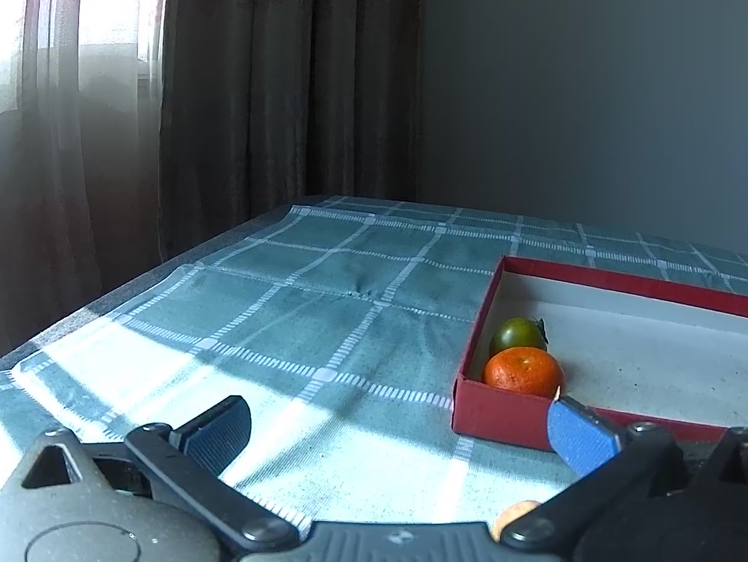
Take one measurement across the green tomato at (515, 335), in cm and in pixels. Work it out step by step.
Physical span ≈ 3.3 cm
Edges: (491, 339), (544, 331)
Span in pixels = sqrt((544 - 491)^2 + (339 - 331)^2) = 54 px
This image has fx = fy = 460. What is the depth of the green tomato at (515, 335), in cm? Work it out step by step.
Distance = focal length * physical span / span in pixels = 460 * 3.3 / 54 = 28.1 cm
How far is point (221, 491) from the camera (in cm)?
7.2
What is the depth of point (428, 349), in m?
0.298
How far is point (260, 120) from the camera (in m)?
0.802
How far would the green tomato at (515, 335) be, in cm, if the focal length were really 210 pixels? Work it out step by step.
Distance = focal length * physical span / span in pixels = 210 * 3.3 / 54 = 12.8 cm
